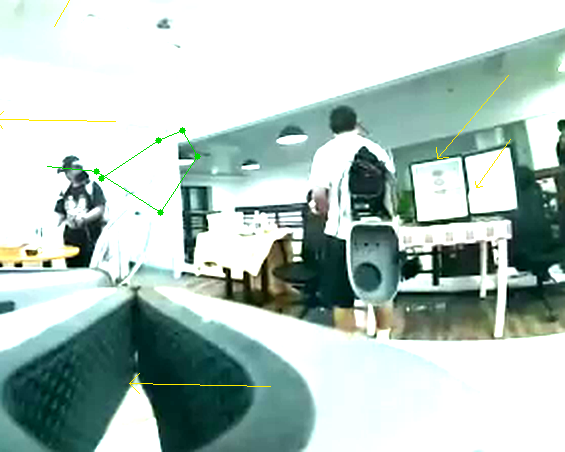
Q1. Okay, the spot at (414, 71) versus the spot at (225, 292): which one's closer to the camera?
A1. The spot at (414, 71).

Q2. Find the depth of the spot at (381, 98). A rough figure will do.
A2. Roughly 573 centimeters.

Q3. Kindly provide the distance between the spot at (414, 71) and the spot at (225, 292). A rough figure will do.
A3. Roughly 313 centimeters.

